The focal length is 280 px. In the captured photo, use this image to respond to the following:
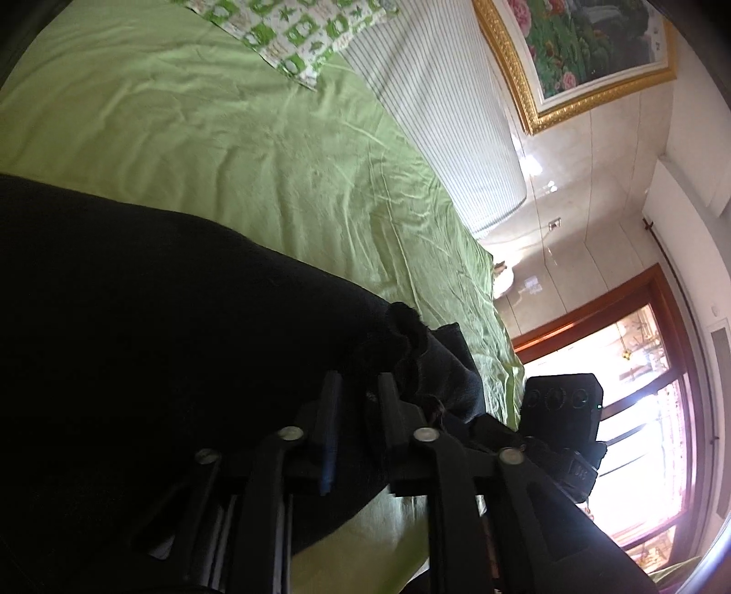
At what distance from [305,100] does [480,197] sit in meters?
0.711

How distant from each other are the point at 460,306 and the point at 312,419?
0.472m

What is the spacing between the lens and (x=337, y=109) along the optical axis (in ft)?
1.265

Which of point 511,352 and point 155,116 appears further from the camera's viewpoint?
point 511,352

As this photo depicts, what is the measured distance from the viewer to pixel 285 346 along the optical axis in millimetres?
120

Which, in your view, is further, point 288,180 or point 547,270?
point 547,270

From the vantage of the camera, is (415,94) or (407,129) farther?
(407,129)

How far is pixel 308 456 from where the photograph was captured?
0.223ft

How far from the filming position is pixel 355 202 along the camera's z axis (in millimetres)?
351

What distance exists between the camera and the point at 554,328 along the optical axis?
68.76 inches

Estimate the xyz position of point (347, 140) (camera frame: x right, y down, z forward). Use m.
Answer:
(-0.020, -0.270, 0.400)

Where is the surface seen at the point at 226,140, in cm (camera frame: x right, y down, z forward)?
(-10.6, -13.2, 17.7)

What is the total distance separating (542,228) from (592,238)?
2.219 feet

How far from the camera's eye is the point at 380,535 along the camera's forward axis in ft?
0.468

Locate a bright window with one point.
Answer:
(640, 389)

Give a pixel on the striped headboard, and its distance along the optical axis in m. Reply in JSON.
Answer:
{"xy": [439, 114], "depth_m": 0.535}

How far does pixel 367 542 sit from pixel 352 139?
0.515 metres

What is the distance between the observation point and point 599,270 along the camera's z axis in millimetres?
1539

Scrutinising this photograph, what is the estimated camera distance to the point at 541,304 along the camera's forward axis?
6.031 feet
